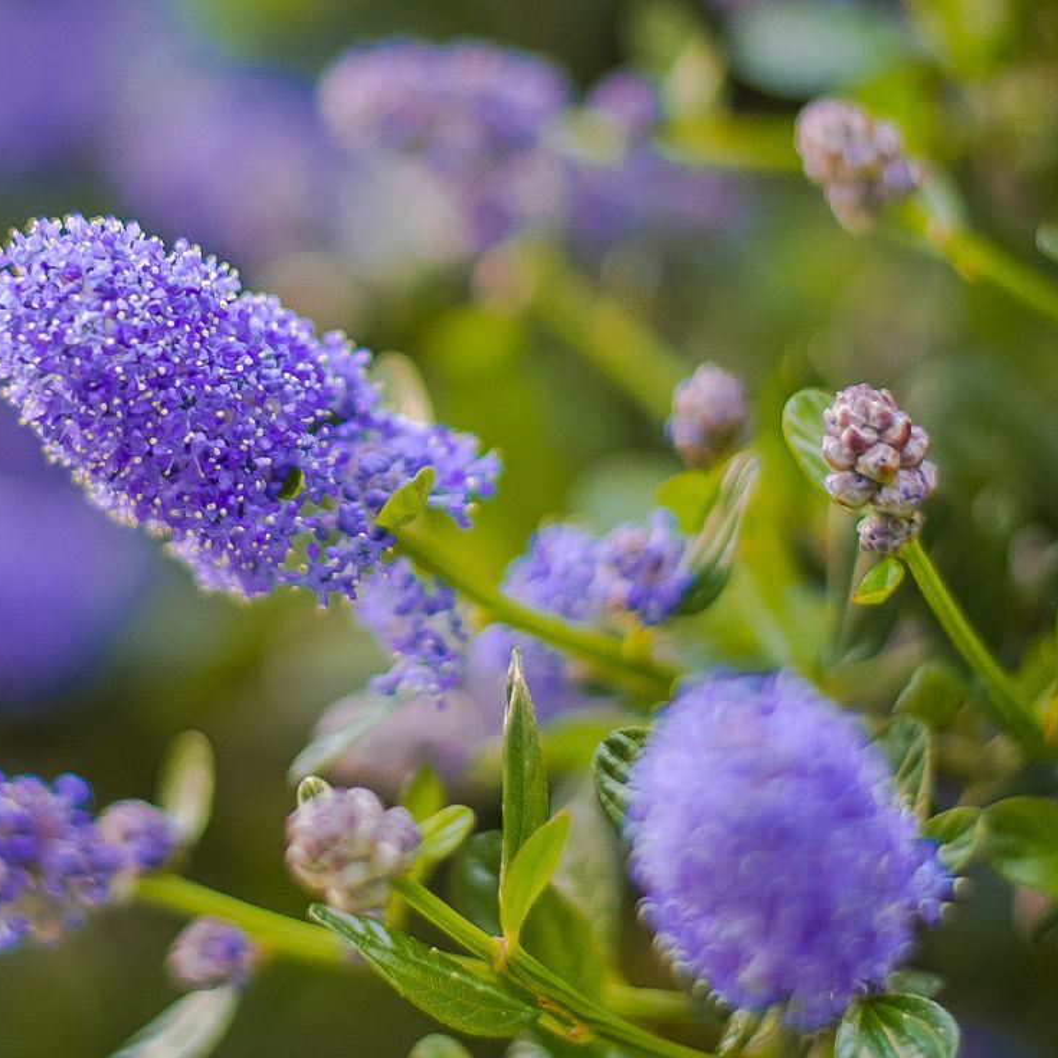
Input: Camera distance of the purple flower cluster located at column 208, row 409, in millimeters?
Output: About 241 mm
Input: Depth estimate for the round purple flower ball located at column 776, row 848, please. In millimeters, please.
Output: About 219 mm
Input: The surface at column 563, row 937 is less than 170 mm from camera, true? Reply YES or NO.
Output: NO
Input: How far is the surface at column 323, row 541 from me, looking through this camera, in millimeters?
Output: About 248 mm
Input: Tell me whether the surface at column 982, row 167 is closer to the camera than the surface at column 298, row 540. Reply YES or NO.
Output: NO
